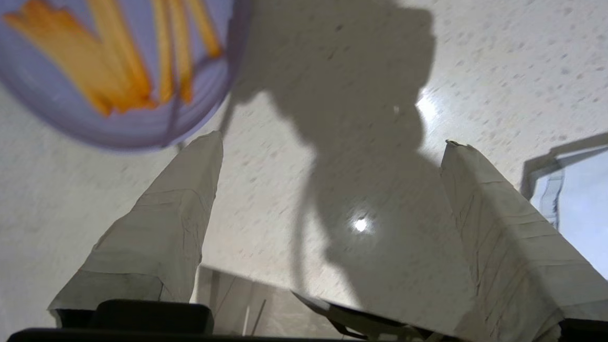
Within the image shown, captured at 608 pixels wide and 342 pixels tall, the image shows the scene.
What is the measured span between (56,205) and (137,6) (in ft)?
0.597

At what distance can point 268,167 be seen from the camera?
0.258 meters

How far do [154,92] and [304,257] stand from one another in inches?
6.86

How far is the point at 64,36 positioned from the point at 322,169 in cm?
20.2

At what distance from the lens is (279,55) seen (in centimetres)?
22.5

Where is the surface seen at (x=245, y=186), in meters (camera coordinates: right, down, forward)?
(-0.047, 0.013, 0.267)

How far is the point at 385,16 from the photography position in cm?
20.5

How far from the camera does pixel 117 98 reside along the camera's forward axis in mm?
242

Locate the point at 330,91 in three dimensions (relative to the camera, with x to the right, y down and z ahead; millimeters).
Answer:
(18, -54, 228)

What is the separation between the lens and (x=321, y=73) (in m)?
0.225

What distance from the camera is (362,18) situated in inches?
8.17

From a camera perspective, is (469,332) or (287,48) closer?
(287,48)

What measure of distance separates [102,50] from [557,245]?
10.62 inches

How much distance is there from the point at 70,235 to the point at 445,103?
32.5 cm

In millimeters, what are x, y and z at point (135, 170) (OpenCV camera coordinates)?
(-132, 0, 262)

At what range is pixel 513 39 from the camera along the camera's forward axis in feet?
0.648

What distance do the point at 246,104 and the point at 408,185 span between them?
0.131m

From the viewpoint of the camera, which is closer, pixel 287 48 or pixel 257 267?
pixel 287 48

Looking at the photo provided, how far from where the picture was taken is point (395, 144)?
235 millimetres

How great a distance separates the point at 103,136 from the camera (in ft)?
0.812
